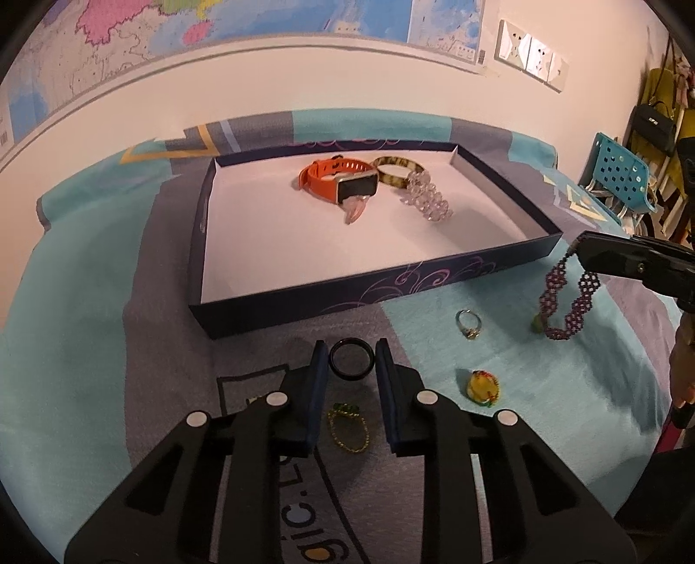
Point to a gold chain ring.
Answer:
(348, 427)

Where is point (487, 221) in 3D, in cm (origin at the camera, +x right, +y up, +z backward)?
(13.6, 5.8, -23.5)

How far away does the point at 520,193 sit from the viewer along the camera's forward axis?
232 millimetres

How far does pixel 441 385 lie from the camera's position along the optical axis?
13.0 centimetres

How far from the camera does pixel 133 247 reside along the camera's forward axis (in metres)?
0.17

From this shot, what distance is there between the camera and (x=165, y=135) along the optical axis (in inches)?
9.70

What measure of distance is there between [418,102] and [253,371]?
16.41 inches

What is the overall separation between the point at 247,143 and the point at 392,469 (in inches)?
14.14

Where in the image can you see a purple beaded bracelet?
(565, 300)

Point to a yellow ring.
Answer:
[481, 387]

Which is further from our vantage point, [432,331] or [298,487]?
[432,331]

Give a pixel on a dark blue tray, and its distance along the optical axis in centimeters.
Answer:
[339, 300], 14.5 centimeters

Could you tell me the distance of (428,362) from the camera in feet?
0.46

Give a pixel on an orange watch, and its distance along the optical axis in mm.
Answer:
[337,180], 207 mm

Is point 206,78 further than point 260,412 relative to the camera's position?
Yes

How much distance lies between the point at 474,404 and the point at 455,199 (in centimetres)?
20.5

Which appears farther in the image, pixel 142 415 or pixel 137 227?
pixel 137 227

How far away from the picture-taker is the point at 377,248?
0.19 metres

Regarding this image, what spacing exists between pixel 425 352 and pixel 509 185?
0.725 feet

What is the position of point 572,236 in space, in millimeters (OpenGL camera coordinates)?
(282, 56, -248)

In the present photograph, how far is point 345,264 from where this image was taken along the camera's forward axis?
0.588 feet

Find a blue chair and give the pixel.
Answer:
[621,178]

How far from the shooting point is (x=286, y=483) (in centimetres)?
9.1
